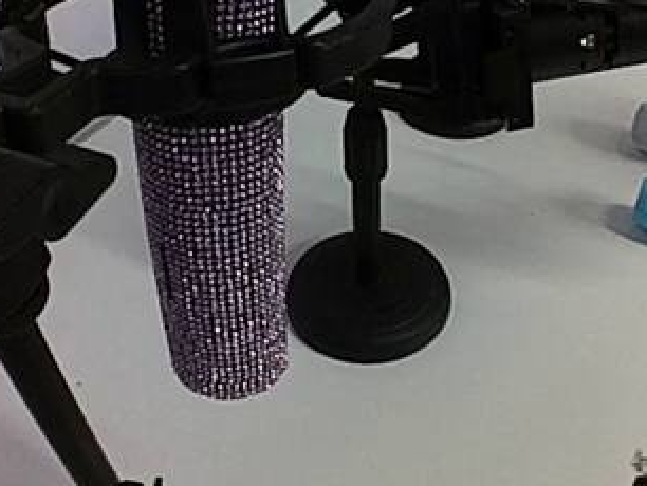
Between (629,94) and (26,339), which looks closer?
(26,339)

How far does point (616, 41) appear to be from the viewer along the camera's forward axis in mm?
336

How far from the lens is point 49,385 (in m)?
0.137

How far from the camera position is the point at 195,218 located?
7.01 inches

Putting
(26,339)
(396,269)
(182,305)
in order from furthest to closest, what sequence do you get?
(396,269) > (182,305) > (26,339)

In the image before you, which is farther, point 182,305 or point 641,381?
point 641,381

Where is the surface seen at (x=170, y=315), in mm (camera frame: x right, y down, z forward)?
(-43, 21, 202)

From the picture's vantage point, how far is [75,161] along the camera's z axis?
10.3cm

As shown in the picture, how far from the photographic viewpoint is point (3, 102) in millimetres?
109

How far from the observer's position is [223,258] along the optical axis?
0.185 meters

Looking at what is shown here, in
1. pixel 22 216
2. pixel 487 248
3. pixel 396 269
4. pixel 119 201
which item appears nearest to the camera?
pixel 22 216

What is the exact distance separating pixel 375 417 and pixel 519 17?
241 millimetres

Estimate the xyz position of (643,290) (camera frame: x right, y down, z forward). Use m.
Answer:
(0.226, 0.038, 0.477)

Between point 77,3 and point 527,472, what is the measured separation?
538 mm

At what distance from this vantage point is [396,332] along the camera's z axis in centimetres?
44.9

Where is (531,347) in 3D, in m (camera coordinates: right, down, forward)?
(0.133, 0.070, 0.451)

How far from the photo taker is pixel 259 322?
0.201 m

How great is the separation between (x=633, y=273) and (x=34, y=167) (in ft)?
1.556

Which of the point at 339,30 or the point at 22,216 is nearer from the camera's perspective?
the point at 22,216

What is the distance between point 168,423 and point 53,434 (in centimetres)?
28.5

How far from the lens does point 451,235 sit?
0.530m

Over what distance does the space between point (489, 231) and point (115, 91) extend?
43.9 centimetres

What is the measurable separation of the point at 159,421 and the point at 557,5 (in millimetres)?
325
